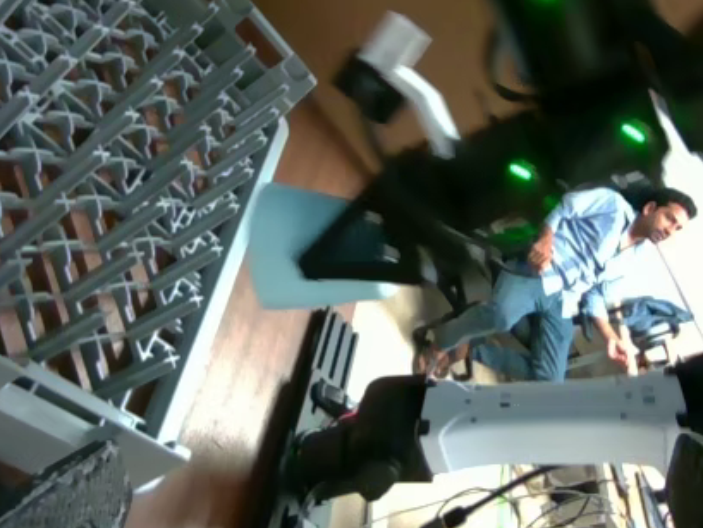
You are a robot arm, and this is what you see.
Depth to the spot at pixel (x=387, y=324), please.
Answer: That's 241.9 cm.
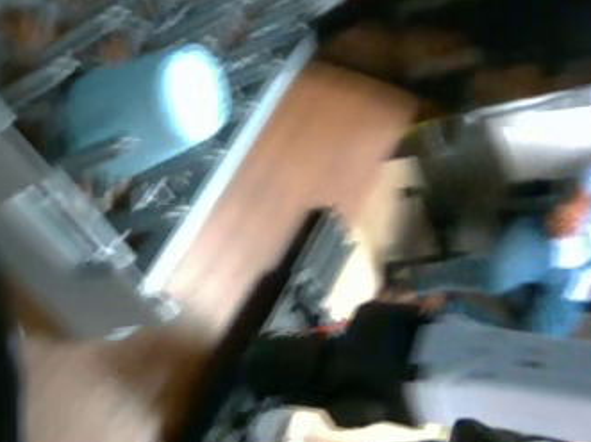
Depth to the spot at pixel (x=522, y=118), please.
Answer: That's 268.2 cm.
